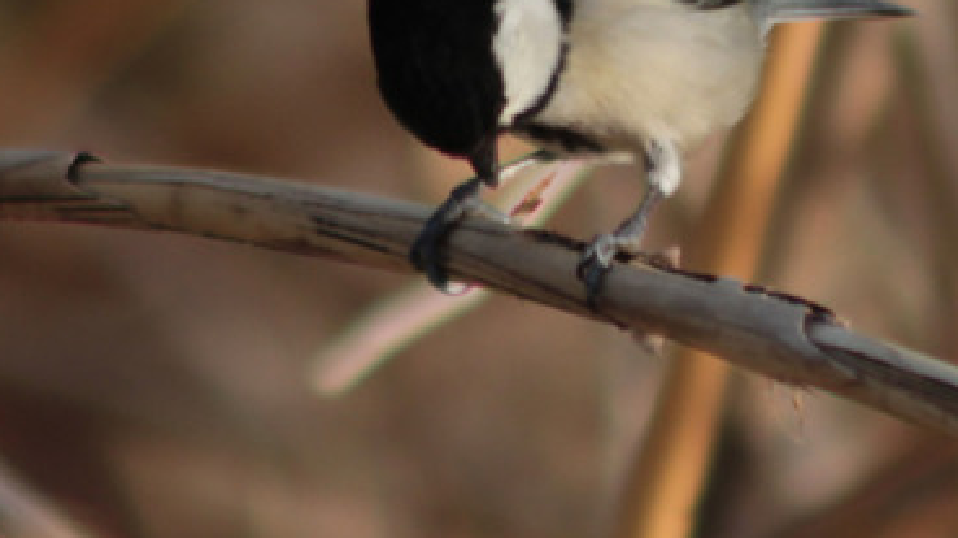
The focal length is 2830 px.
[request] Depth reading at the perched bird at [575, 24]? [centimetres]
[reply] 56.1 cm
